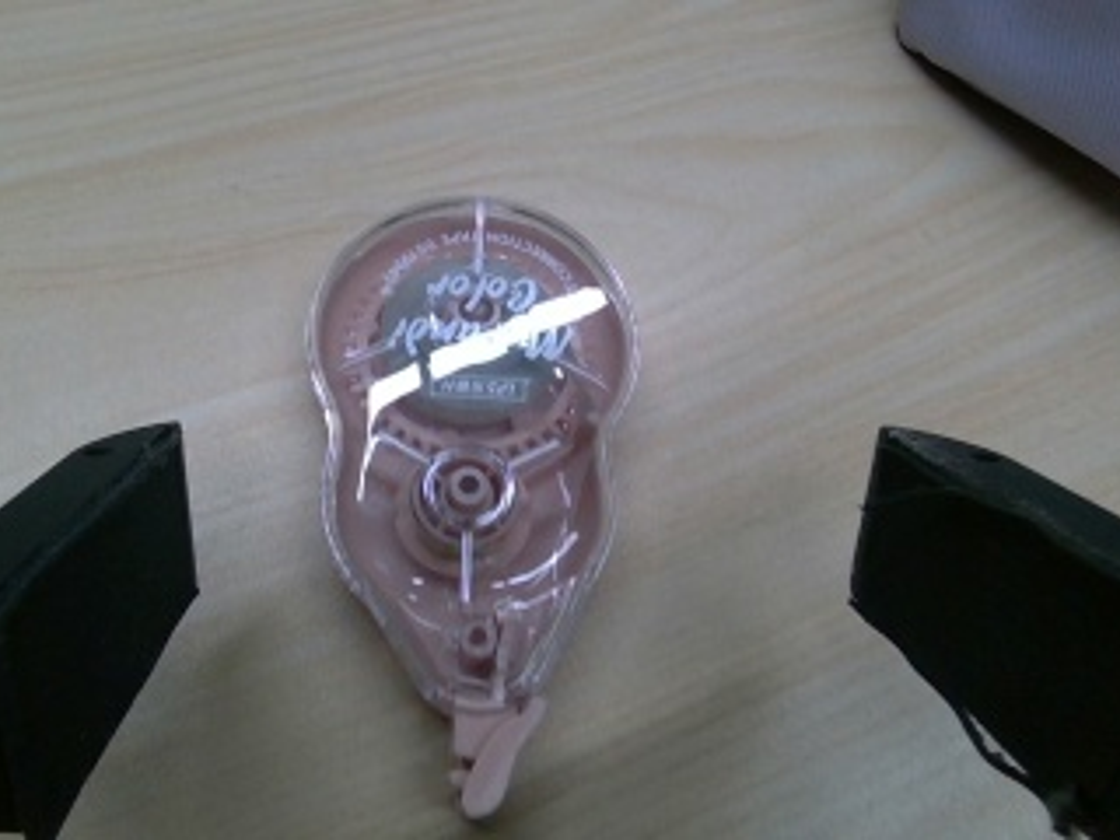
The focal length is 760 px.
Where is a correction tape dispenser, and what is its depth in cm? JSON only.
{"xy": [474, 330], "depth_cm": 11.9}
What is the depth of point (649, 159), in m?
0.157
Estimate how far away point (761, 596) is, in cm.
11.4
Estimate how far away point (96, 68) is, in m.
0.162
